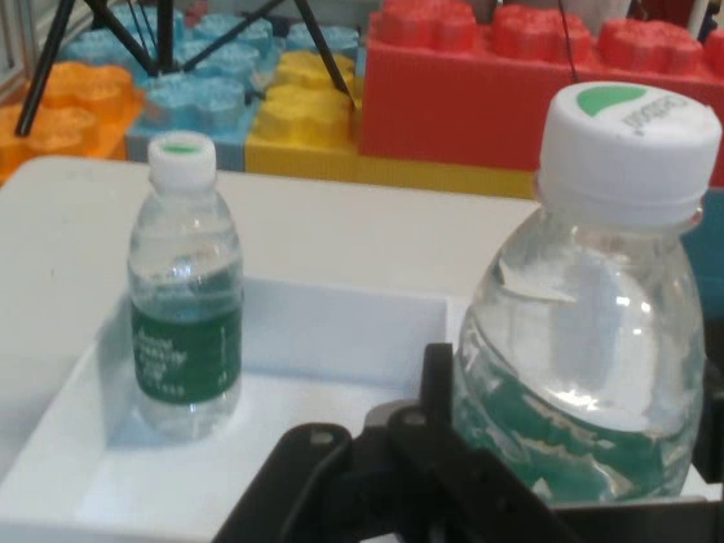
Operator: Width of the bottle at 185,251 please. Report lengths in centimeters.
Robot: About 5.7 centimeters, judging by the image.
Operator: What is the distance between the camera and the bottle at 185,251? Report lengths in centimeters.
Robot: Somewhere near 40.1 centimeters.
